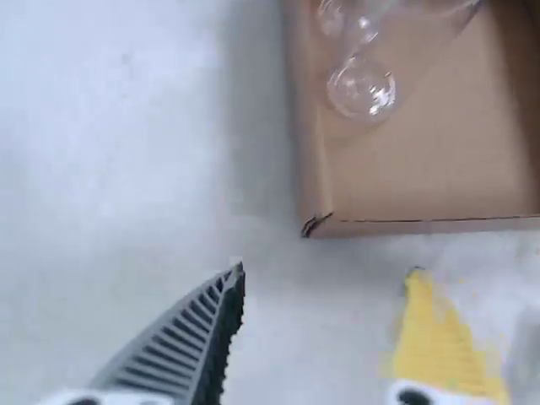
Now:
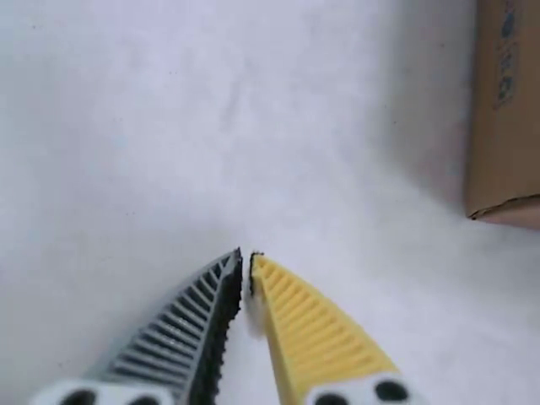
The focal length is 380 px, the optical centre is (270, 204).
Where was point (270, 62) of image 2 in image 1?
[119, 134]
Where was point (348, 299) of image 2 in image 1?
hidden
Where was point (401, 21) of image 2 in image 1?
[223, 84]
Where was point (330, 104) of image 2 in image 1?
[175, 161]
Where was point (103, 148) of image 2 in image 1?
out of view
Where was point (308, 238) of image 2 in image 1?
[172, 275]
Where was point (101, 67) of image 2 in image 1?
out of view
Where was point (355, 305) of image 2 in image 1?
hidden
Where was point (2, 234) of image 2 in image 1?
out of view
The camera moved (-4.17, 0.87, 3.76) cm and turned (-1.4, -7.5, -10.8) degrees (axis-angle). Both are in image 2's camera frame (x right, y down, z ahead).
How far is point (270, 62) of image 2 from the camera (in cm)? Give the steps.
Same point in image 1: (119, 134)
Lens distortion: small
With the camera's turn undone = (119, 134) rotated by (1.4, 7.5, 10.8) degrees = (189, 106)
Shift in x = 189 - 270 = -81 px
Pixels from centre = 189 - 270 = -81 px
Depth = (focal length * move right - pixels from centre * move ahead) / shift = (380 * (-4.17) - (-81) * 3.76) / (-81) = (-1584.6 - (-304.56)) / (-81) = -1280.04 / (-81) = 15.8 cm
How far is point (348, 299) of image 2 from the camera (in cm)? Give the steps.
Same point in image 1: hidden, so can't triangulate
Depth by eye ≈ 14.1 cm
